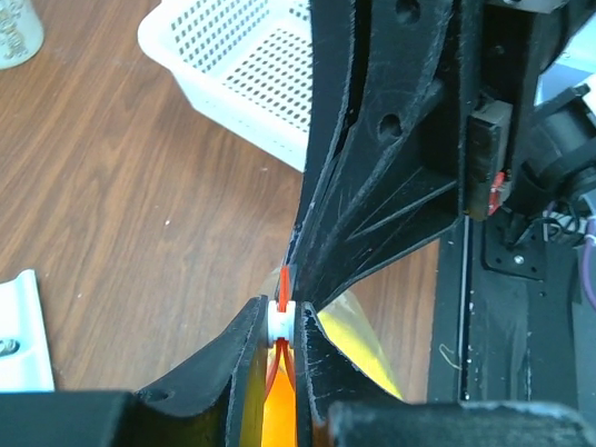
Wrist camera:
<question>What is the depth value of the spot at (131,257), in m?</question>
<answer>0.418 m, roughly.</answer>
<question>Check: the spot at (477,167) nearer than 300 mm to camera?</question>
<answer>Yes.</answer>
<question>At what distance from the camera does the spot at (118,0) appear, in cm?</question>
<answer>That's 56.8 cm.</answer>
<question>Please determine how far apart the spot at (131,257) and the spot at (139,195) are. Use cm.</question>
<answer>Around 6.9 cm.</answer>
